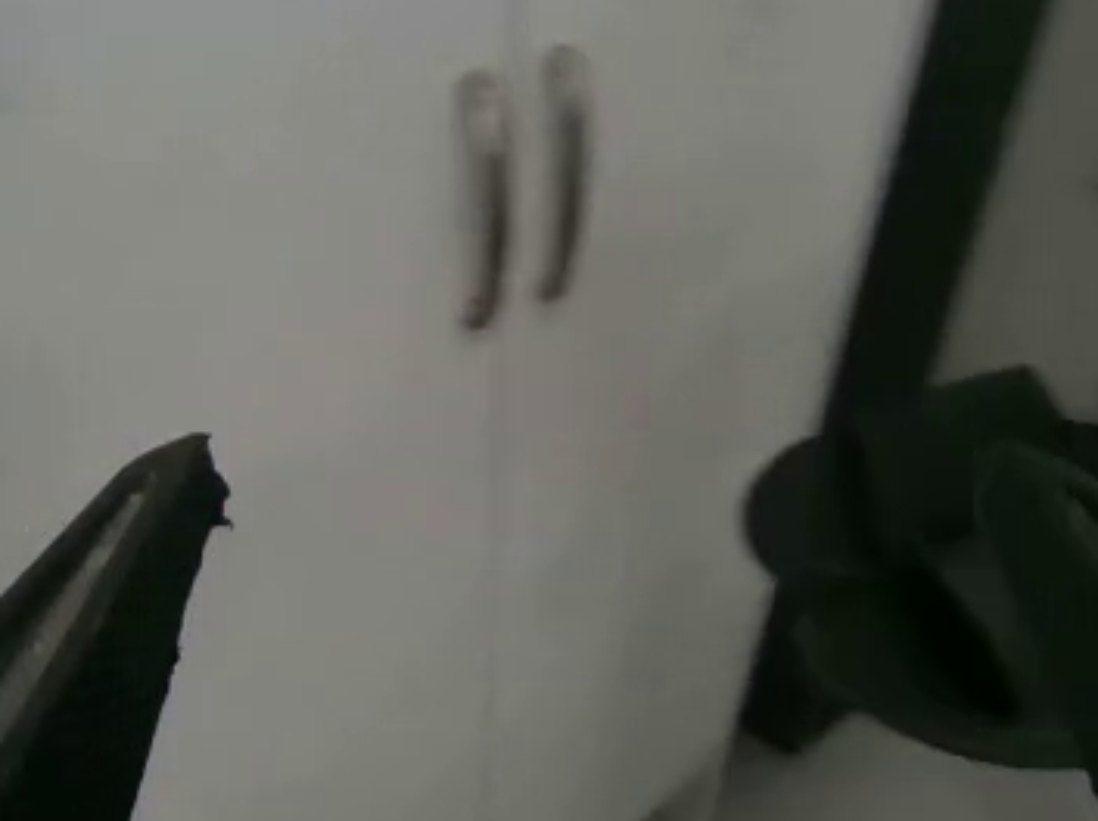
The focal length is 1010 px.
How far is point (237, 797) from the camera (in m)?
0.32
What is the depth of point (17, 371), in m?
0.21
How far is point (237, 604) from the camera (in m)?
0.28
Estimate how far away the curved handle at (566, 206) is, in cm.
28.3
